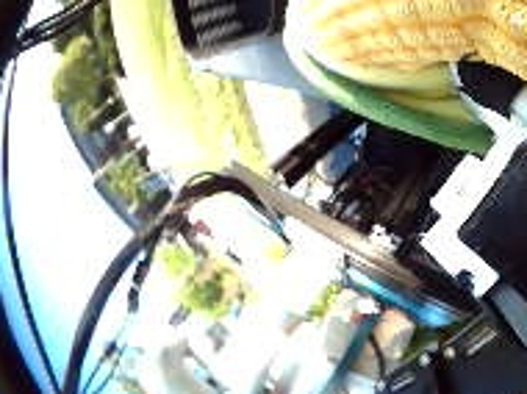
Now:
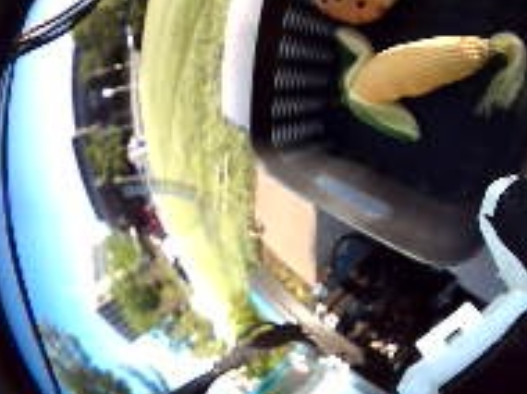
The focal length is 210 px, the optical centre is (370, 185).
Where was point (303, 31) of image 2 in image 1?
out of view
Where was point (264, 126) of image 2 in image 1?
[190, 34]
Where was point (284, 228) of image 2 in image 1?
hidden
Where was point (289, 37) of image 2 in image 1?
out of view
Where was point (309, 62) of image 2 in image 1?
out of view
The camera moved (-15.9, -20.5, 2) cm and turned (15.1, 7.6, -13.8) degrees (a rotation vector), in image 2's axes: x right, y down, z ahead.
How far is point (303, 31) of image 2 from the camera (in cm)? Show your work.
Match in image 1: out of view, so can't triangulate
Depth ≈ 23.5 cm
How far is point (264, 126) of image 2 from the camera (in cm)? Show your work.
Match in image 1: (190, 34)
Lens distortion: too large to triangulate
Depth ≈ 26.4 cm
